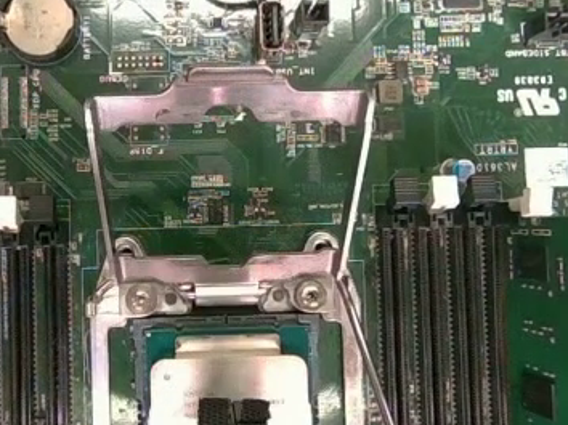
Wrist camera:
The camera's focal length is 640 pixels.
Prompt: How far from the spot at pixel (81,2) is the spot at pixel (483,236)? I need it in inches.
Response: 5.2

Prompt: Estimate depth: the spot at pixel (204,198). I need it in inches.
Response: 7.1

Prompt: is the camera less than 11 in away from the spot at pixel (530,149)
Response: Yes

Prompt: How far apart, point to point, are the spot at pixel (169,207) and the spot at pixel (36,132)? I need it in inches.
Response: 1.7

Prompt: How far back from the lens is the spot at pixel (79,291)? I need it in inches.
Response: 6.9

